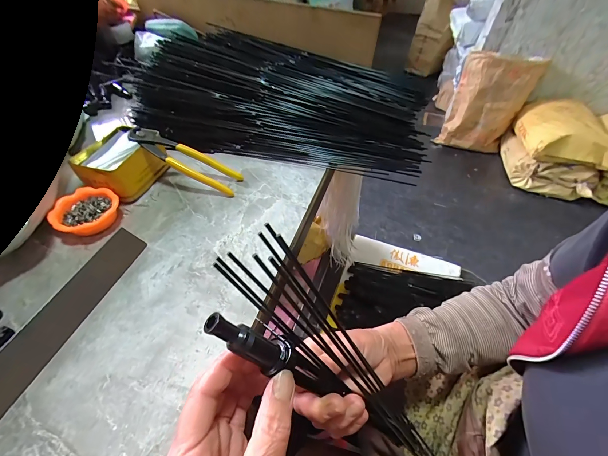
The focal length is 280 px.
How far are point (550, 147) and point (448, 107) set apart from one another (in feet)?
3.238

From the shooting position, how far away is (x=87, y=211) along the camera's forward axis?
386 mm

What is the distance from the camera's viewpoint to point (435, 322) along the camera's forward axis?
0.329 metres

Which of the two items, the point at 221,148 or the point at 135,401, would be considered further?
the point at 221,148

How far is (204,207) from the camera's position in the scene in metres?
0.410

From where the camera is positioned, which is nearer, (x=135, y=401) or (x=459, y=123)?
(x=135, y=401)

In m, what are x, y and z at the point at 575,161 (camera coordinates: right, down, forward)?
(1.506, -0.371, 1.536)

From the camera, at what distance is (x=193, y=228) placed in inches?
14.99

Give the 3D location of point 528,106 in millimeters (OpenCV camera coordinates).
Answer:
(1391, -755, 1716)

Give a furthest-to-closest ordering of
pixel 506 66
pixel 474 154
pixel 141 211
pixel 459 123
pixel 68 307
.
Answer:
pixel 474 154, pixel 459 123, pixel 506 66, pixel 141 211, pixel 68 307

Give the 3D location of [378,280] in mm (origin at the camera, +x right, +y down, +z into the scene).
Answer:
(329, 231, 1217)

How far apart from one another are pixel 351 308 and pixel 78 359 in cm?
87.9

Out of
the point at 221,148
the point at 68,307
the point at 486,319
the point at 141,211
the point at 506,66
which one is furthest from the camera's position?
the point at 506,66

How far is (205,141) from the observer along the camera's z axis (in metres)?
0.505

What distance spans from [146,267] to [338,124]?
0.414 m

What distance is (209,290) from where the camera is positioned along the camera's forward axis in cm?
31.7

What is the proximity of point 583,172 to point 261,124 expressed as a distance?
6.339ft

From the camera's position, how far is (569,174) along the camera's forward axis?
61.48 inches

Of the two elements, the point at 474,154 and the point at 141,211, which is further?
the point at 474,154

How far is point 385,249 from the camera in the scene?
134.8 centimetres

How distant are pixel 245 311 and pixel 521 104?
2175 millimetres

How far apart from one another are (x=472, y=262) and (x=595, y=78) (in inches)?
57.30

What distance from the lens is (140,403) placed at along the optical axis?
0.793 ft
